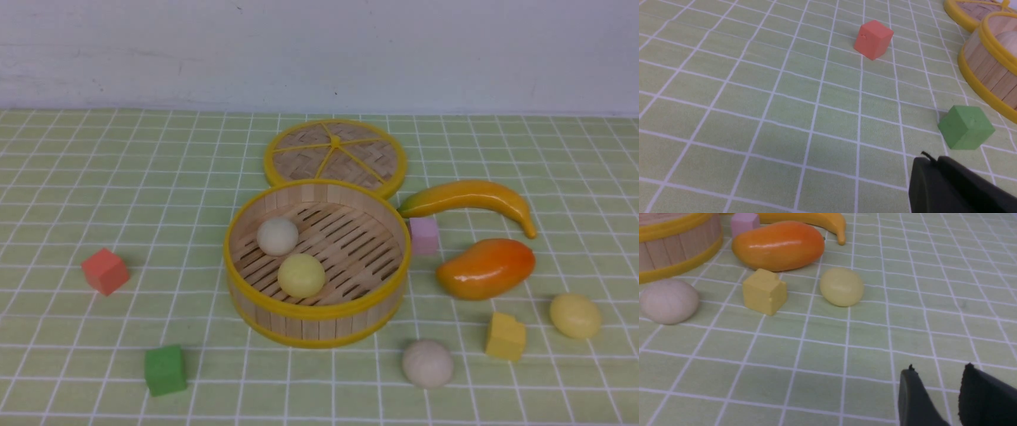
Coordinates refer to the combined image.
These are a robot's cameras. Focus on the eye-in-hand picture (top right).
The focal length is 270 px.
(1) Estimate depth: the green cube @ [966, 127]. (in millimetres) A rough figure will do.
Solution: 268
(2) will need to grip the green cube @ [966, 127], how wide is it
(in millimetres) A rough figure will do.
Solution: 52
